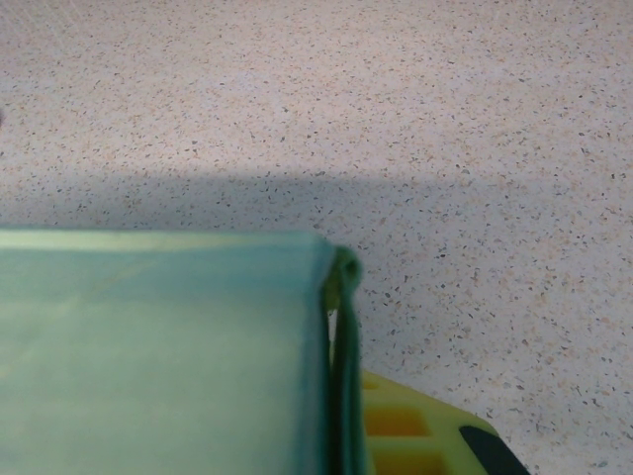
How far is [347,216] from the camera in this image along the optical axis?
260 mm

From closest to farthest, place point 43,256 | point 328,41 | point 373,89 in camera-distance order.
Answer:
point 43,256
point 373,89
point 328,41

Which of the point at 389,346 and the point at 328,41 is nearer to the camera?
the point at 389,346

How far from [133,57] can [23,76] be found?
0.365ft

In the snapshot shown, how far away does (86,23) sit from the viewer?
415 mm

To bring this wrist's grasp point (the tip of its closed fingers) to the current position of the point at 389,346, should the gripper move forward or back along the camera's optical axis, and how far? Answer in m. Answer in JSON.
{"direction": "forward", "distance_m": 0.122}

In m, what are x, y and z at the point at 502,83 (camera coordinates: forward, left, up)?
(0.307, -0.148, 0.126)

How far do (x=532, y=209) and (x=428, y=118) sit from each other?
0.338ft

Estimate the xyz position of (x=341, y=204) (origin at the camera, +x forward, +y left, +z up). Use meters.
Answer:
(0.265, -0.016, 0.025)

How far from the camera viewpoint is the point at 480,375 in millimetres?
203

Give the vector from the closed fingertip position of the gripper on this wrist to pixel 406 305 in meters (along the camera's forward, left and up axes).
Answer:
(0.133, -0.050, -0.003)

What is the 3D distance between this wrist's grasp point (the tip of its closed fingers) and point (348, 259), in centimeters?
15.3

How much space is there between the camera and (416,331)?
21.8cm

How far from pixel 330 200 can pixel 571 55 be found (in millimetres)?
240

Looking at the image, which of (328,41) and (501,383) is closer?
(501,383)

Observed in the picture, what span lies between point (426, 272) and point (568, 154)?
138 mm

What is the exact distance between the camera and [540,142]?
274 millimetres

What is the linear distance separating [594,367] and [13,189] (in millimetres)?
413

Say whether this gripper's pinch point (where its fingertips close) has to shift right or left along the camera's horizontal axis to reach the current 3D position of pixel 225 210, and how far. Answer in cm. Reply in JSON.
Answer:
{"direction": "left", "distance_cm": 6.7}

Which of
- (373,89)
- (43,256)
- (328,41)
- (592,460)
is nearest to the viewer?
(592,460)

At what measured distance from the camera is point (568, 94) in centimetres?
29.5

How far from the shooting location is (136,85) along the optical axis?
35.3 cm

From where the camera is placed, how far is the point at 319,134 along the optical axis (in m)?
0.30

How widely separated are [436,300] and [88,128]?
0.32 meters

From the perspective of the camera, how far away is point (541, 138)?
0.28m

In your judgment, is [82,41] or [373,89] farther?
[82,41]

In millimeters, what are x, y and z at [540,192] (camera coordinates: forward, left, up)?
(254, -147, 32)
